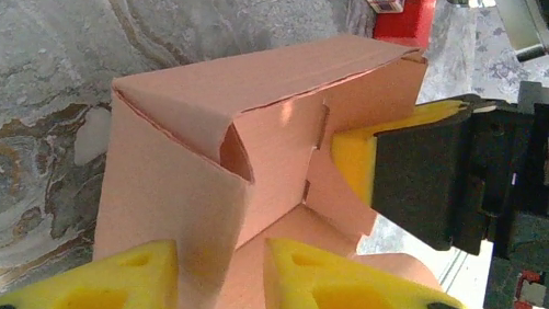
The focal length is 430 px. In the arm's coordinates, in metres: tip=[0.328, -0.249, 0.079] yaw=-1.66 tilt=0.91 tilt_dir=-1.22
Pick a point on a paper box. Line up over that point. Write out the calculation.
Paper box: pixel (220, 166)
Going straight down, the gripper lands at: (208, 258)
Error right in the picture ≈ -0.004 m
Error up in the picture ≈ 0.023 m
Picture right, in the arm's axes = (cos(yaw), sin(yaw)) = (cos(-1.66), sin(-1.66)) = (-0.089, -0.996)
Picture up, in the arm's axes = (-sin(yaw), cos(yaw)) = (0.996, -0.089)
Move = error right × picture right + error up × picture up = -0.004 × (-0.089, -0.996) + 0.023 × (0.996, -0.089) = (0.023, 0.002) m
Goal = tip + move = (0.328, -0.249) + (0.023, 0.002) = (0.351, -0.247) m
Length of the move = √(0.023² + 0.002²) = 0.023 m
Lined up before the move (within 0.02 m)? 0.023 ≥ 0.02, so no
